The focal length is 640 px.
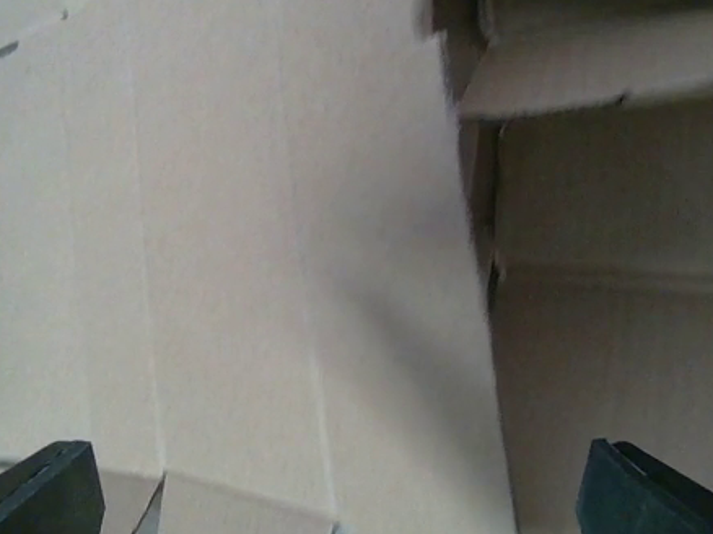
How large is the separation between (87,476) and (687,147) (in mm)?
134

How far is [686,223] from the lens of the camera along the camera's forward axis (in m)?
0.14

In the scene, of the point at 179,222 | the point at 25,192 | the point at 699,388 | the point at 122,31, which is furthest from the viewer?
the point at 25,192

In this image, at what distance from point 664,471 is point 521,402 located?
7.2 cm

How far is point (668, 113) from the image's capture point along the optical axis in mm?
142

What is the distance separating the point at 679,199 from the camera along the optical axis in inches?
5.57

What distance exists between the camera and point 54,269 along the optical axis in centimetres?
25.0

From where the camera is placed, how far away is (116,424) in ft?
0.76

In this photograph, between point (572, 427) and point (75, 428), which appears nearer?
point (572, 427)

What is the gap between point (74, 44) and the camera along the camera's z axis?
248mm

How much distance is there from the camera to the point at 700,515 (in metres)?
0.07

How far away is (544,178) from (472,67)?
0.03 meters

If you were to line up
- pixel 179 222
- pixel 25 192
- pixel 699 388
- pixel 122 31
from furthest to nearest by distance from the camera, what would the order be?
1. pixel 25 192
2. pixel 122 31
3. pixel 179 222
4. pixel 699 388

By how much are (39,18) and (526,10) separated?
210 mm

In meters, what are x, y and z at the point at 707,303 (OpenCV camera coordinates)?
(0.075, 0.008, 0.139)

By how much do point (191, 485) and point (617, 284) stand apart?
14.5 centimetres

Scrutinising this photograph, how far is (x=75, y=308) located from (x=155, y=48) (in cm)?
10.4

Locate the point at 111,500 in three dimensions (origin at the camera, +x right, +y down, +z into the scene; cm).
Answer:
(-9.1, 8.6, 23.2)

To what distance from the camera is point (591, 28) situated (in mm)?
146

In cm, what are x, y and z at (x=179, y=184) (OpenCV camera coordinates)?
(-6.0, -2.8, 21.4)

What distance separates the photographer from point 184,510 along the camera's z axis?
20.7cm

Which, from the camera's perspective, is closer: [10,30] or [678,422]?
[678,422]

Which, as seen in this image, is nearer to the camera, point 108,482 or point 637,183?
point 637,183
